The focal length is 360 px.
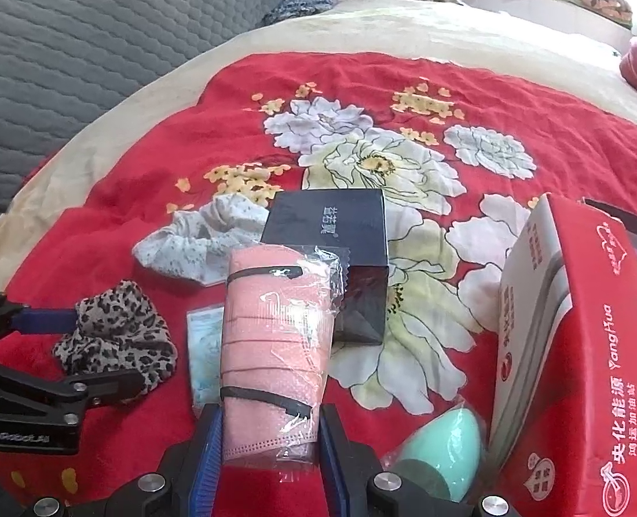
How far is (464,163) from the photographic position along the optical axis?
34.8 centimetres

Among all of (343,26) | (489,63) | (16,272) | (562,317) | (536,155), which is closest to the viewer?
(562,317)

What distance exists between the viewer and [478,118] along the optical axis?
1.360 feet

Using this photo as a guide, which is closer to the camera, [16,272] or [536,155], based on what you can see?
[16,272]

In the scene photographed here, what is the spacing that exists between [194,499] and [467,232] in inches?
10.34

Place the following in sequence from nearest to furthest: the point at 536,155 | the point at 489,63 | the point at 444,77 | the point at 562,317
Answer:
the point at 562,317 → the point at 536,155 → the point at 444,77 → the point at 489,63

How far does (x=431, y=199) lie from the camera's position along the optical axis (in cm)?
30.3

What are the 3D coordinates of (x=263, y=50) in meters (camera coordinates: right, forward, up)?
(-0.113, 0.751, 0.510)

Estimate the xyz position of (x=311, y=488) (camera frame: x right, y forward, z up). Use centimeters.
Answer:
(-0.1, 15.7, -11.8)

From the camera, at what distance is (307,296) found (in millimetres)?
140

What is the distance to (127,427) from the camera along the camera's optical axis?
7.24 inches

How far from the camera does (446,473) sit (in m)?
0.131

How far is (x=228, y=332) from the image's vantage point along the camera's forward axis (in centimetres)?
12.8

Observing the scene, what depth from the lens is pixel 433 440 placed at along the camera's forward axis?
148 millimetres

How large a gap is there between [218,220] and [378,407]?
0.610 feet

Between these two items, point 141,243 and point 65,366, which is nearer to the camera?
point 65,366

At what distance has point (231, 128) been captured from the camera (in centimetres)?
44.3

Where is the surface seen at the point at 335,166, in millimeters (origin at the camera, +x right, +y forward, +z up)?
(17, 341, 90)

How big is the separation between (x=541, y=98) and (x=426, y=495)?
0.613m

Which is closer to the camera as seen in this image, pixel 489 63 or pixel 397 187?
pixel 397 187

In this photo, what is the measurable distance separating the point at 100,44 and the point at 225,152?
542 mm

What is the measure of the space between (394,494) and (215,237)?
233 millimetres

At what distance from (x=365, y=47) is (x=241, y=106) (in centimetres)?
37.2
